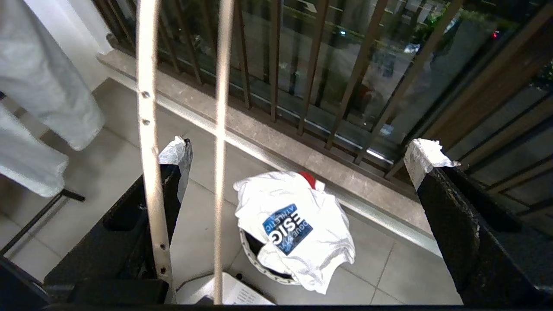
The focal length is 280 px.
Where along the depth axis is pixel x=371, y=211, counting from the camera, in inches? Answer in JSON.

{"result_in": 48}

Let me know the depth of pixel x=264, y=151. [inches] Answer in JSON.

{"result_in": 52}

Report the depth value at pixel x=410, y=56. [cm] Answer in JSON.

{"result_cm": 66}

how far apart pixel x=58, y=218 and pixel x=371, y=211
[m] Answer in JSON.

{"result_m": 1.50}

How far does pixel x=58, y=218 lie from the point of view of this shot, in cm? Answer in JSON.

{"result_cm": 137}

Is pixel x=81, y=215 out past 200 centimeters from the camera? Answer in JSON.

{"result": false}

